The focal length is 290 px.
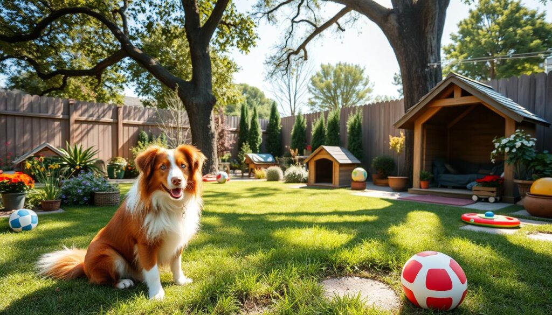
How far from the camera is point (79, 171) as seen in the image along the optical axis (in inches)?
266

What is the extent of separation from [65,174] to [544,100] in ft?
37.9

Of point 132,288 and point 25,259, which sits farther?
point 25,259

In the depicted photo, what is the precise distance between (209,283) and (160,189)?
75 centimetres

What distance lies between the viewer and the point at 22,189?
4.66 metres

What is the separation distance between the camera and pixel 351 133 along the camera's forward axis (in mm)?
11719

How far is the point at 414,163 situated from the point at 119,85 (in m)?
14.0

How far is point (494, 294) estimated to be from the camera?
2016 mm

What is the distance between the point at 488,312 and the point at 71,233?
4.25 metres

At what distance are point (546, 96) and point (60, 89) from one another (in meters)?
16.0

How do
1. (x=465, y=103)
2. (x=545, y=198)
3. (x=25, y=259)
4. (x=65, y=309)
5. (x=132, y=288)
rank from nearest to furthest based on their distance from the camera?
1. (x=65, y=309)
2. (x=132, y=288)
3. (x=25, y=259)
4. (x=545, y=198)
5. (x=465, y=103)

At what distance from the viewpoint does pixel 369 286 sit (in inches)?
86.9

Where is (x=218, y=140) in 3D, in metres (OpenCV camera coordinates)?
(-3.10, -0.89, 15.41)

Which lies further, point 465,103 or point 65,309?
point 465,103

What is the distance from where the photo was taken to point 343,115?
42.6ft

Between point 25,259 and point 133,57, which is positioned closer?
point 25,259

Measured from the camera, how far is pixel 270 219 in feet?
14.5

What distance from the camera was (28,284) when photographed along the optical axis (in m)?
2.16

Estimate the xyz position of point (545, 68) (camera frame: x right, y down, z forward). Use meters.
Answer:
(7.04, -2.32, 7.54)

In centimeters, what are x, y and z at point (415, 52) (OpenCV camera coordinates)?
(396, -299, 820)

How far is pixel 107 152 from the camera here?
480 inches

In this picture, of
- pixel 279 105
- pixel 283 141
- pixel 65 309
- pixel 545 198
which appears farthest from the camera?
pixel 279 105

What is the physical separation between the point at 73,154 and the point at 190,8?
595 cm
